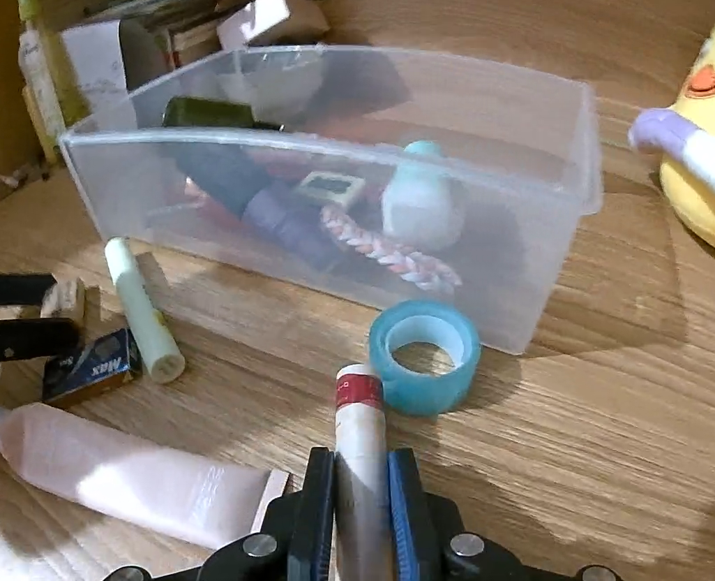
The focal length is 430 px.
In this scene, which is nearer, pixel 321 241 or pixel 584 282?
pixel 321 241

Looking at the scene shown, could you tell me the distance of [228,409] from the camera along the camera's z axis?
0.488 ft

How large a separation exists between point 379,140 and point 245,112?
97 millimetres

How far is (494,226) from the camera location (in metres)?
0.13

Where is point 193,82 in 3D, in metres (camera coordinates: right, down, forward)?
(-0.114, -0.152, 0.265)

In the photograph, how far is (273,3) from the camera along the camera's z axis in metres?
0.30

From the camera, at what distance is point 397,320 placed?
15.6 cm

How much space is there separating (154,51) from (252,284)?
272mm

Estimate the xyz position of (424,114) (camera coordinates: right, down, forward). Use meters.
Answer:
(0.044, -0.118, 0.267)

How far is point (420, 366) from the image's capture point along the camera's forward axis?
0.16 metres

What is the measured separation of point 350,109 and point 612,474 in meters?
0.27

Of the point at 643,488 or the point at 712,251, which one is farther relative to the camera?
the point at 712,251

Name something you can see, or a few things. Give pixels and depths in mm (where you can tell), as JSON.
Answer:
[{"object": "clear plastic bin", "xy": [546, 257]}, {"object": "pale green stick", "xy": [145, 313], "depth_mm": 171}, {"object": "blue Max box", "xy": [96, 369], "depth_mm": 157}, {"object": "red band", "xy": [358, 392]}, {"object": "pink tube", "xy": [128, 473], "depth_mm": 119}, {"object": "blue tape roll", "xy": [424, 355], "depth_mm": 163}]

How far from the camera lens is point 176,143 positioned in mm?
162

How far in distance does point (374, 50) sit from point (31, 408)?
0.893ft

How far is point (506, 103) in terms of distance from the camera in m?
0.24

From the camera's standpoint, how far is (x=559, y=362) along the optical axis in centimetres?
15.6

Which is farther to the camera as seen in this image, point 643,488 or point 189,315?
point 189,315
